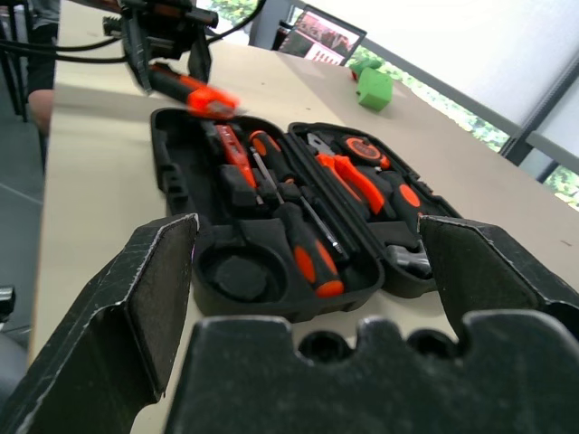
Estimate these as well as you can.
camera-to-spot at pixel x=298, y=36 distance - 1120 millimetres
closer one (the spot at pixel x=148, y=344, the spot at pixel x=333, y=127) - The spot at pixel x=148, y=344
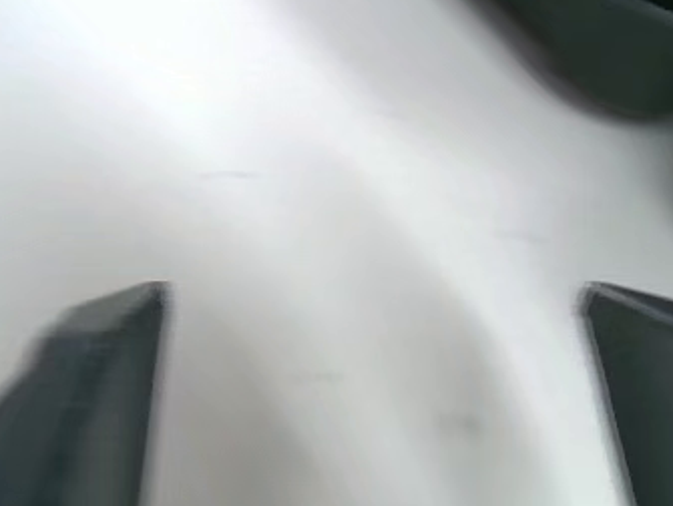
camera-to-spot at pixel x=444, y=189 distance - 146 millimetres
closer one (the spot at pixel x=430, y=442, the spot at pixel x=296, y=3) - The spot at pixel x=430, y=442
